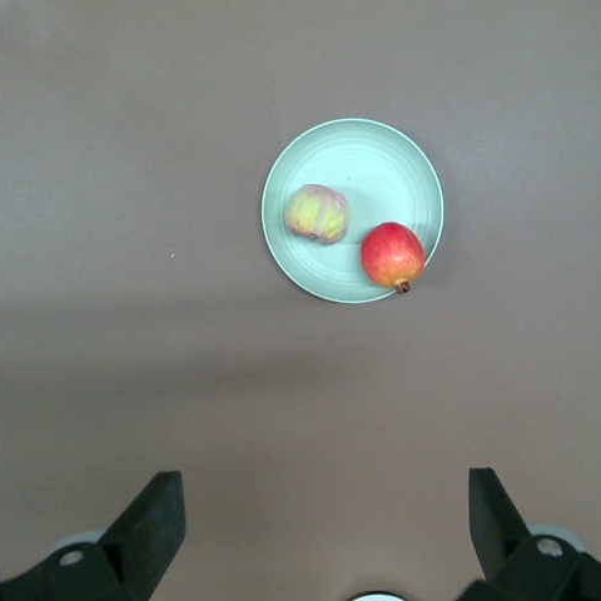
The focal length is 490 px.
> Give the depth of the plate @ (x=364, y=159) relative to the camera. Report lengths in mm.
around 612 mm
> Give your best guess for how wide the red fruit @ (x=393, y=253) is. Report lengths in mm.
around 76 mm
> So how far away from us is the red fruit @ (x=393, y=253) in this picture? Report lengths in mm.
around 560 mm
